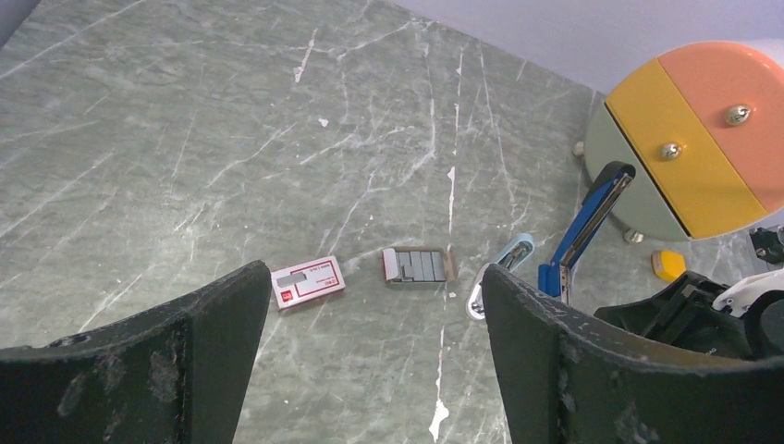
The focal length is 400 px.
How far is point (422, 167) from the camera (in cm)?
51.9
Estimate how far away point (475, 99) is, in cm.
60.7
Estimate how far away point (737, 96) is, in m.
0.430
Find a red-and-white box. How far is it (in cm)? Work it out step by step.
Location: (306, 281)
Opposite edges: (301, 264), (313, 299)
Apparent span = √((313 − 301)² + (299 − 264)²) = 37 px
Physical span ≈ 3.7 cm
Distance = focal length × physical span / apparent span = 400 × 3.7 / 37 = 40.0 cm
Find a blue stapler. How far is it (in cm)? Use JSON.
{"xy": [613, 179], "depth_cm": 44.9}
